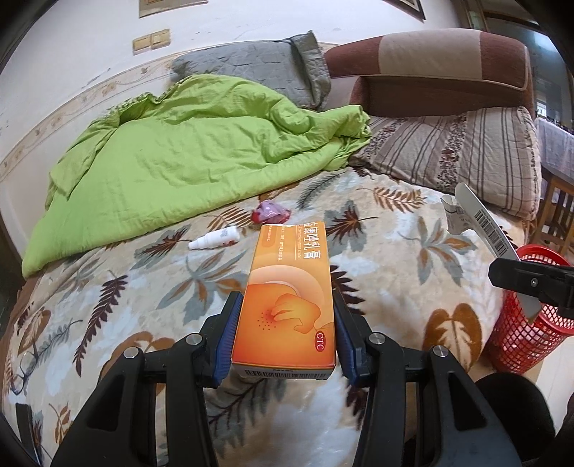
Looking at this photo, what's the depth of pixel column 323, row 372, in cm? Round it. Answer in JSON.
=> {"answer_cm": 8}
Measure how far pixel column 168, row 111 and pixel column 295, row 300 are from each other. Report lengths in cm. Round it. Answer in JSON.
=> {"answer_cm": 87}
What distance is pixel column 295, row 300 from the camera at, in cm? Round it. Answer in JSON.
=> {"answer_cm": 11}
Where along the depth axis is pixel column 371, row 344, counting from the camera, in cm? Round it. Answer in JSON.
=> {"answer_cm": 7}
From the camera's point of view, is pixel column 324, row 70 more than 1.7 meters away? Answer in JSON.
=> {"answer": false}
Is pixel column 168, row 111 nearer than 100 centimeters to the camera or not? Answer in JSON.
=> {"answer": true}
